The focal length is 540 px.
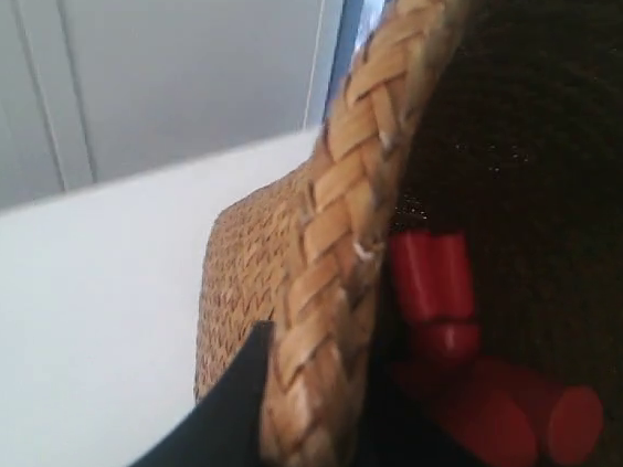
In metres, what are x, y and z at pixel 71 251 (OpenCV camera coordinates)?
(-0.247, 0.018, 0.555)

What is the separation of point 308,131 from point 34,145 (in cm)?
47.8

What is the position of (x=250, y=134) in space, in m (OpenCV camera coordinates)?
(-0.126, -0.205, 1.109)

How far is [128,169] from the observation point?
1.015 metres

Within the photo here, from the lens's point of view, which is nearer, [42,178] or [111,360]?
[111,360]

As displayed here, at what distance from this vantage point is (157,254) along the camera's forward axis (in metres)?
0.567

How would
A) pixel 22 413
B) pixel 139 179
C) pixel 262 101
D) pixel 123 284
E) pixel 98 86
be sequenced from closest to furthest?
pixel 22 413, pixel 123 284, pixel 139 179, pixel 98 86, pixel 262 101

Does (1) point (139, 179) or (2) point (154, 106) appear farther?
(2) point (154, 106)

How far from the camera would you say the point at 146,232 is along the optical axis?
0.586m

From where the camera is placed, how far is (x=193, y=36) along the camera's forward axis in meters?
0.908

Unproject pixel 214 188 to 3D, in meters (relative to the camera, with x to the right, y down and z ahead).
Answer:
(-0.117, -0.055, 0.650)

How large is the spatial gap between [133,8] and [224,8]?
0.510ft

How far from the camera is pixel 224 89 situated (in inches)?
39.75

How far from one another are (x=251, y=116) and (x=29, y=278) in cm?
64.3

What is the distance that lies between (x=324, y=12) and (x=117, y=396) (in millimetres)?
792

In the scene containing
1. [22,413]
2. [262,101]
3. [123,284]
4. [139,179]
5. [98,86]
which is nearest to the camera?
[22,413]

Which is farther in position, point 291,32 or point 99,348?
point 291,32

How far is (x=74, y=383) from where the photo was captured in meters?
0.455

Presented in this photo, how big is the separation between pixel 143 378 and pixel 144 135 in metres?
0.618

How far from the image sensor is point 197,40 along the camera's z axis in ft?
3.003

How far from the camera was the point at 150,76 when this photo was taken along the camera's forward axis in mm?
912

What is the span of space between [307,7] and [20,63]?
500 millimetres

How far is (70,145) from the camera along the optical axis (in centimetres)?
91.8
